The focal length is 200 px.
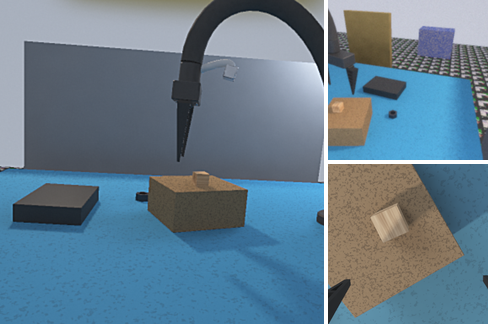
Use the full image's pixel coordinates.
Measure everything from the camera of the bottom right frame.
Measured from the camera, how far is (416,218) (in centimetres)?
20.6

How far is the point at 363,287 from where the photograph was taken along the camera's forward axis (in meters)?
0.23

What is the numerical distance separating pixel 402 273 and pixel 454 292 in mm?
129

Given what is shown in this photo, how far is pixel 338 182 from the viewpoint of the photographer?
7.66 inches

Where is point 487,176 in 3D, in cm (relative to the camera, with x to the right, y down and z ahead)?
(10.8, -9.2, 26.7)

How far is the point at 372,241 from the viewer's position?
21.2cm

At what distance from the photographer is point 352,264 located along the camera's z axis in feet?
0.72

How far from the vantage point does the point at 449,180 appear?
0.27 meters

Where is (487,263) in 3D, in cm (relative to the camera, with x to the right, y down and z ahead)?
(12.0, 2.9, 30.4)

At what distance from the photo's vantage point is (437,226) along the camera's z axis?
8.20 inches

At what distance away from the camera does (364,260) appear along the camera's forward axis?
21.8 cm
